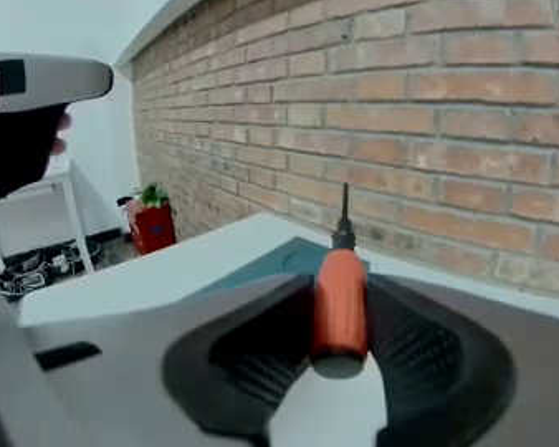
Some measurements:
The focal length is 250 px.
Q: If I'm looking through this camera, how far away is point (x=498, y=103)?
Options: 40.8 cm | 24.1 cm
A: 24.1 cm
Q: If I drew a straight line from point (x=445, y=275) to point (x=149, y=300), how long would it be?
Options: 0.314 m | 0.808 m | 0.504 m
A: 0.504 m
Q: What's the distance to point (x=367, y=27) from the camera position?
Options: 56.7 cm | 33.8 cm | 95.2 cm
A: 33.8 cm
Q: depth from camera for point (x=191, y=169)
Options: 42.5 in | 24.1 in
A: 42.5 in
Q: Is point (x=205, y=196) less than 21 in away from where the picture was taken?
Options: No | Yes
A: No
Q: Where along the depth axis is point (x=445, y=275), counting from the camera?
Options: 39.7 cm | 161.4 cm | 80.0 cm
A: 39.7 cm
